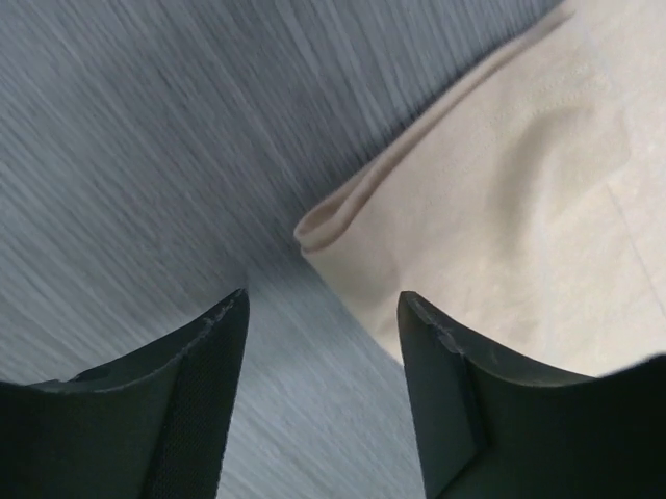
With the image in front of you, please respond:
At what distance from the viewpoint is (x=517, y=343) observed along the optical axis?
20.0 cm

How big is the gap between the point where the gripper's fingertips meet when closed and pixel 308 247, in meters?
0.021

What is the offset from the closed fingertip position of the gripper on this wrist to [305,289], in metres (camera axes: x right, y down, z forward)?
(-0.008, -0.004, 0.009)

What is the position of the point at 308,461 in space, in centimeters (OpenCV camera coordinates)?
(-1.2, 9.7, 18.9)

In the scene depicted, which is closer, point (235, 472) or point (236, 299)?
point (236, 299)

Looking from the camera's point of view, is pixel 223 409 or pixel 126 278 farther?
pixel 126 278

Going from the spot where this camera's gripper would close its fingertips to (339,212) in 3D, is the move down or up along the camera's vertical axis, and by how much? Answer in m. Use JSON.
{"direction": "up", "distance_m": 0.033}

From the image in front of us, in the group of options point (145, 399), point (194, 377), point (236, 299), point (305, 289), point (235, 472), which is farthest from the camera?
point (235, 472)

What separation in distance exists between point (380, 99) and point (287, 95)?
0.032 m

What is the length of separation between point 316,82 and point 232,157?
0.037 metres

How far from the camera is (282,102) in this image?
13.2cm

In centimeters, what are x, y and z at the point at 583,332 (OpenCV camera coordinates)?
(13.0, 4.2, 21.1)

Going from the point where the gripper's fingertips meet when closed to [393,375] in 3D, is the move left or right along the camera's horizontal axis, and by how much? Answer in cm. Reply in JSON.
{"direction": "right", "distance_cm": 3.1}

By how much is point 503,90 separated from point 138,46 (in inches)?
4.92

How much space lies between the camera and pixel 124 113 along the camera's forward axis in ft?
0.397

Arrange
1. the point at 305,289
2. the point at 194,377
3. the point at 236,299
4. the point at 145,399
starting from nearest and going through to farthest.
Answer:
the point at 145,399, the point at 194,377, the point at 236,299, the point at 305,289

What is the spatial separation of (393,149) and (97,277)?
0.111 meters

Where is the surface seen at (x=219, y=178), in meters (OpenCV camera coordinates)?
(-0.038, -0.024, 0.135)

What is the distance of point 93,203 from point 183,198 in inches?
1.07

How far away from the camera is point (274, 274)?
15.2cm

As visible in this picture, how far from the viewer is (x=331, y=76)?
0.134m

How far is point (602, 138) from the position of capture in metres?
0.172

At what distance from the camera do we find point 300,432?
0.596 ft

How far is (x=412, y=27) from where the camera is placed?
0.135 meters

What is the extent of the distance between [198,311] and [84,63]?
0.279 feet

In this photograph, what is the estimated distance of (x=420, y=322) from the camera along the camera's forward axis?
0.369 ft
